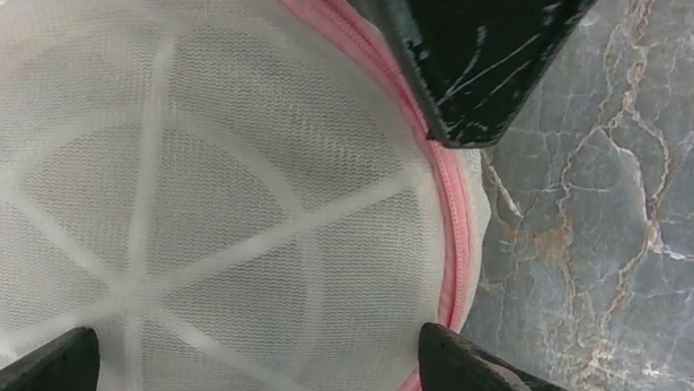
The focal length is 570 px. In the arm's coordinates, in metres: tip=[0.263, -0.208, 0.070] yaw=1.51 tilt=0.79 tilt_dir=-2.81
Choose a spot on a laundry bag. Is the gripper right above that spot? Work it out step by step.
Laundry bag: pixel (171, 183)
Where the gripper would land: (256, 338)
Offset right in the image ≈ -0.015 m
Offset up in the image ≈ 0.040 m
Image right, in the arm's axes = (cos(yaw), sin(yaw)) = (cos(1.51), sin(1.51)) = (0.061, 0.998)
Image up, in the arm's axes = (-sin(yaw), cos(yaw)) = (-0.998, 0.061)
Move = offset right * image right + offset up * image up = -0.015 * (0.061, 0.998) + 0.040 * (-0.998, 0.061) = (-0.041, -0.013) m
Goal = tip + move = (0.263, -0.208) + (-0.041, -0.013) = (0.222, -0.221) m
Length of the move = sqrt((-0.041)^2 + (-0.013)^2) = 0.043 m
Lined up (within 0.02 m)? 0.043 >= 0.02, so no
